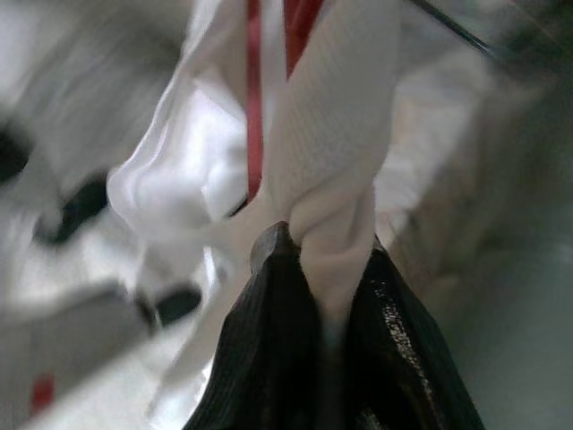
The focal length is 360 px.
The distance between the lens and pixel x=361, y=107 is 6 centimetres.
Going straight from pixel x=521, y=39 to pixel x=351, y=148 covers 113 centimetres.
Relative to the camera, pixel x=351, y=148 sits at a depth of 6 centimetres.
